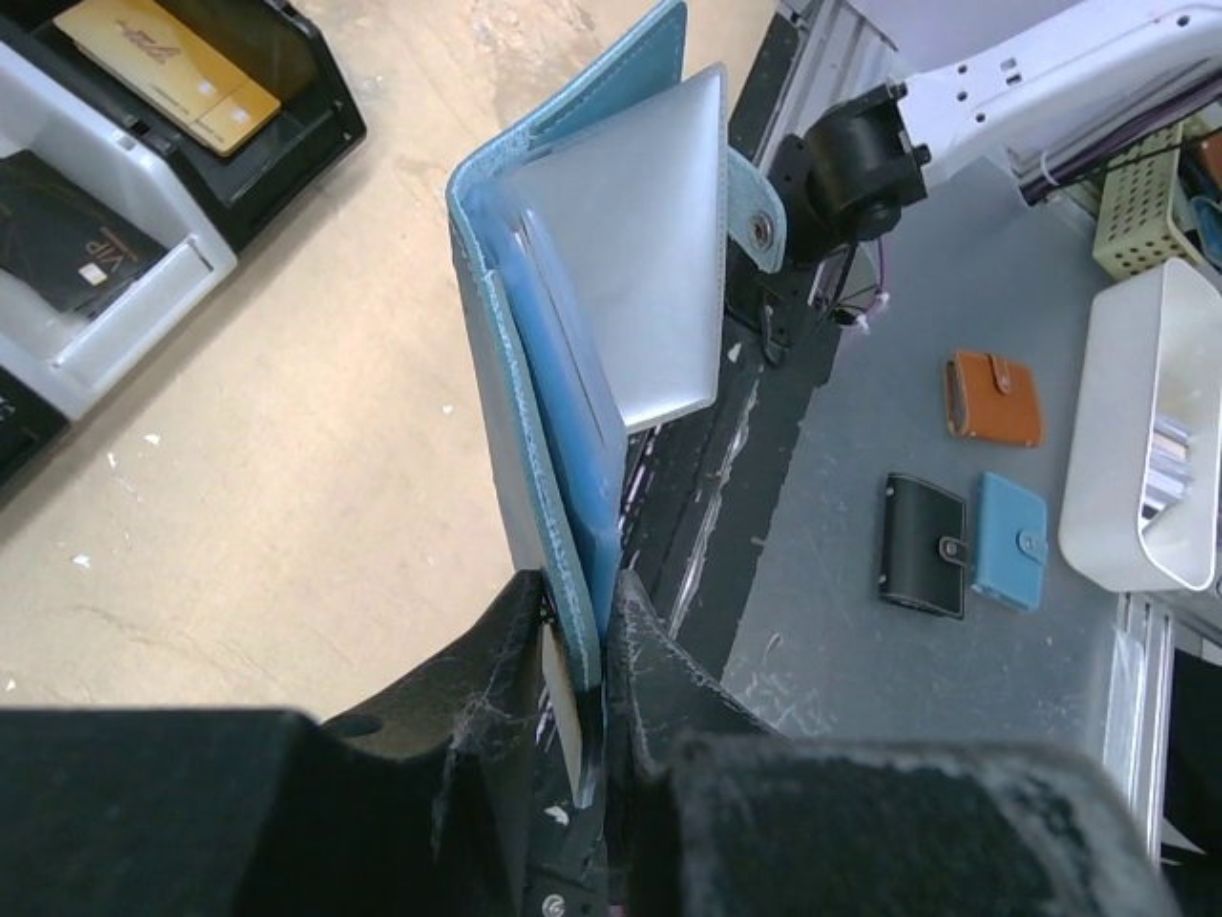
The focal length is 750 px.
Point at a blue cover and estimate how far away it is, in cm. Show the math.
Position in the image: (1012, 514)
Endpoints: (1007, 603), (1016, 483)
Span in the image = √((1016 - 1007)² + (603 - 483)²) = 120 px
Actual span ≈ 10.9 cm
Depth = focal length · actual span / span in the image = 750 · 10.9 / 120 = 68.1 cm
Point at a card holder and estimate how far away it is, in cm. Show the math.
Position in the image: (923, 574)
Endpoints: (920, 609), (929, 482)
Span in the image = √((929 - 920)² + (609 - 482)²) = 127 px
Actual span ≈ 10.6 cm
Depth = focal length · actual span / span in the image = 750 · 10.6 / 127 = 62.6 cm
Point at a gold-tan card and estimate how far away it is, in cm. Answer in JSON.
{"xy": [138, 42], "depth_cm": 44.2}
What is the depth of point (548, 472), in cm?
10.8
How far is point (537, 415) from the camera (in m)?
0.108
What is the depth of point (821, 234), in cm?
56.5
